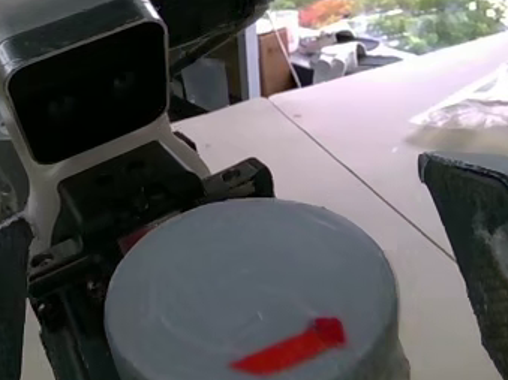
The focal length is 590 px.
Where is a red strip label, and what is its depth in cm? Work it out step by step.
Position in the image: (276, 358)
Edge pixels: (238, 370), (342, 327)
Size in pixels = √((342 − 238)² + (370 − 327)²) = 113 px
Real size ≈ 1.5 cm
Distance from the camera = focal length × real size ÷ size in pixels = 590 × 1.5 ÷ 113 = 7.8 cm
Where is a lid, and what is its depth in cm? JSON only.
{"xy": [252, 305], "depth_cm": 8.5}
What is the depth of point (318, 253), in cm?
9.1
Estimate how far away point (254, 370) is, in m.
0.076
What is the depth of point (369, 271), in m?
0.087
